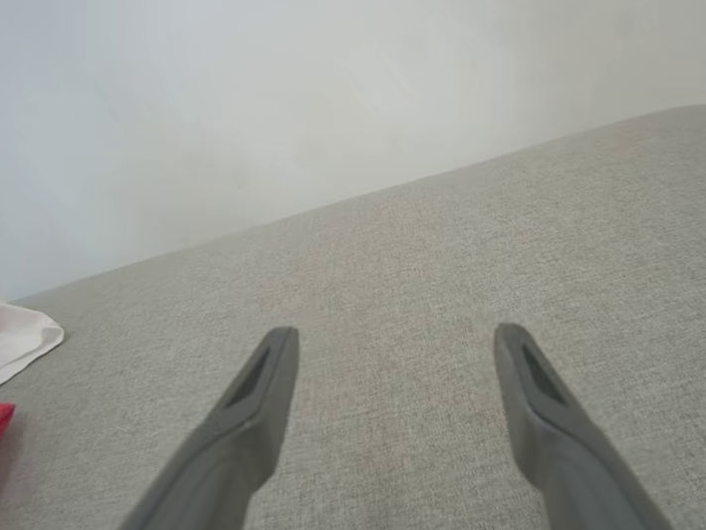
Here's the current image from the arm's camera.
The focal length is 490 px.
what depth is the spot at pixel <323, 315> at
Give it in cm.
Answer: 25.9
What's the range from the camera to the spot at pixel <368, 352> in cm?
Answer: 22.3
Depth of the spot at pixel <501, 133> from the viewer in cm?
Answer: 53.8
What's farther from the viewpoint: the spot at pixel <135, 106> or the spot at pixel <211, 260>?
Answer: spot at pixel <135, 106>
Compute the depth of the spot at pixel <329, 45> in camera coordinates. Give it in cm.
Answer: 50.9
How much distance lies between the spot at pixel <211, 260> and the spot at pixel <329, 45>, point to point in cm?
Answer: 26.2
